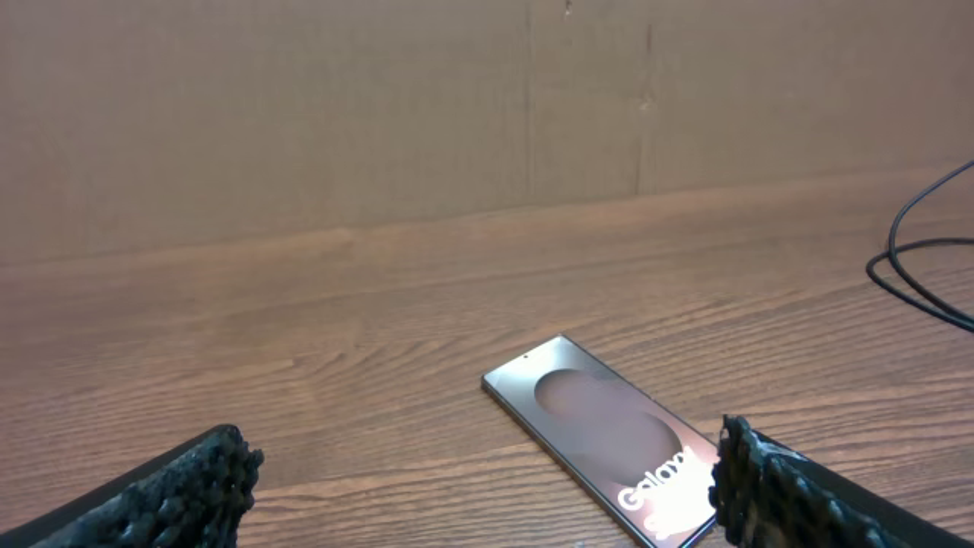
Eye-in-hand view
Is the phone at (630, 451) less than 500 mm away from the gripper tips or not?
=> yep
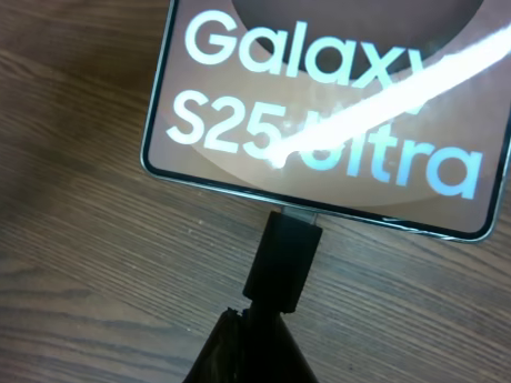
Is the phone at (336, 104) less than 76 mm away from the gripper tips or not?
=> yep
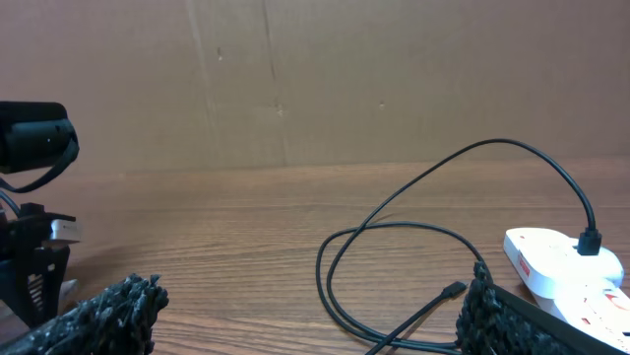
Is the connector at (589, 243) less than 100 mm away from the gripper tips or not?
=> nope
